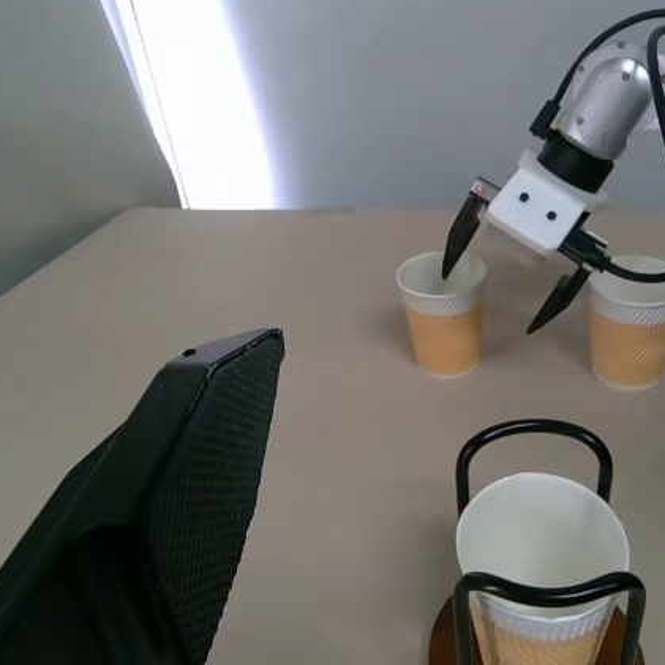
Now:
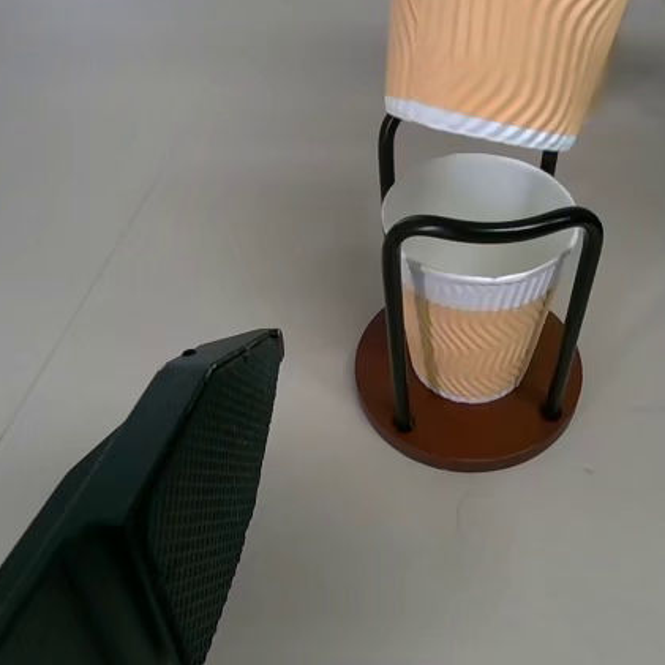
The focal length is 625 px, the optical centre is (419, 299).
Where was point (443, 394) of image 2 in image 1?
out of view
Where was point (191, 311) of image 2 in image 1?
[287, 568]
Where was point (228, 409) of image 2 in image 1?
on the gripper
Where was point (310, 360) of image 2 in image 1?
[388, 634]
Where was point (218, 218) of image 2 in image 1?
[318, 471]
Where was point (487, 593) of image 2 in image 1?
out of view
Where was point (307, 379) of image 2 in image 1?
[383, 654]
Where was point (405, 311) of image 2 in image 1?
[473, 622]
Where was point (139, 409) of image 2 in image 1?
on the gripper
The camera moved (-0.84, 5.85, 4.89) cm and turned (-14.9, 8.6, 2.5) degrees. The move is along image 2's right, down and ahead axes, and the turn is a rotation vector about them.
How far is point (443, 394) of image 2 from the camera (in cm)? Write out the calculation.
In image 1: out of view, so can't triangulate
Depth ≈ 26.1 cm
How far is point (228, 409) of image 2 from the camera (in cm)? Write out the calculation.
In image 1: it moves with the camera, so can't triangulate
Depth ≈ 8.1 cm
